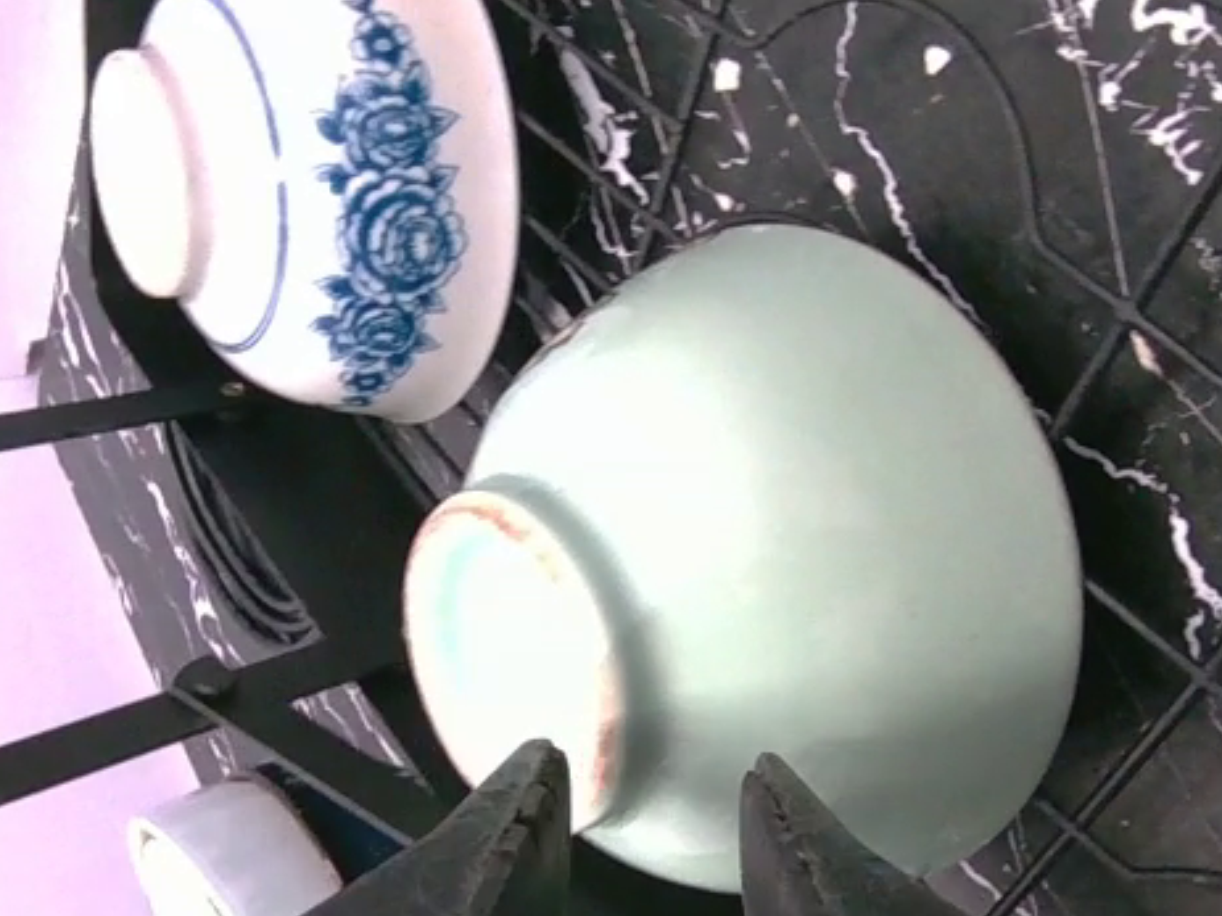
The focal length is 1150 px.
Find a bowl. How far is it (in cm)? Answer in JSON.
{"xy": [304, 133], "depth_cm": 22.1}
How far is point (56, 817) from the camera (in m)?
0.57
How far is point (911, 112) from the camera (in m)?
0.20
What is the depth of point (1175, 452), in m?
0.18
